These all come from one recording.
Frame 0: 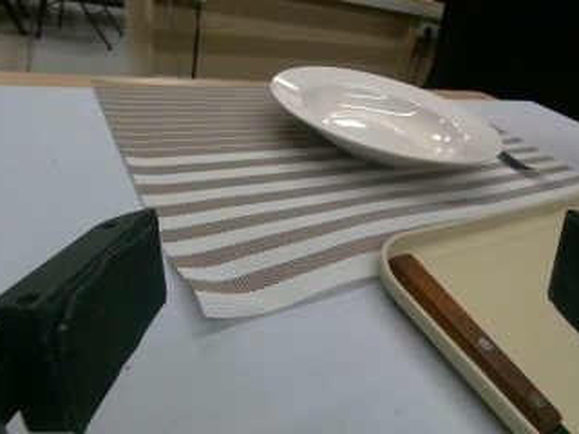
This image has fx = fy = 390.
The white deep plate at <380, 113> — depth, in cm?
41.1 cm
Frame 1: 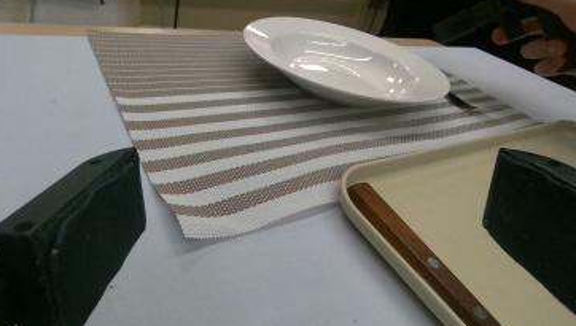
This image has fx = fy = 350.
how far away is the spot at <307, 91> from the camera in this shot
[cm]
33.1 cm
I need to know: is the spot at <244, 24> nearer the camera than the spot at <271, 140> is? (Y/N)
N
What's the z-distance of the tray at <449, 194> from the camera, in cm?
24.2 cm
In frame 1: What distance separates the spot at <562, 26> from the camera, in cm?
33.1 cm
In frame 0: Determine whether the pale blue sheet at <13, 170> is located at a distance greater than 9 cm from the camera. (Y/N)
Y
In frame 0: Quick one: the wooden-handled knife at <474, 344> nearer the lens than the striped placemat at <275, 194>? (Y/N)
Y
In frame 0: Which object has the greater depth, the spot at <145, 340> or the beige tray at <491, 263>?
the beige tray at <491, 263>
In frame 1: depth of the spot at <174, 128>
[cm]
23.6 cm
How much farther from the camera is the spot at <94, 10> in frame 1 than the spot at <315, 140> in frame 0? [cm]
210.6 cm
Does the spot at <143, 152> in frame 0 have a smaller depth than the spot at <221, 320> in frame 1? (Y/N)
N
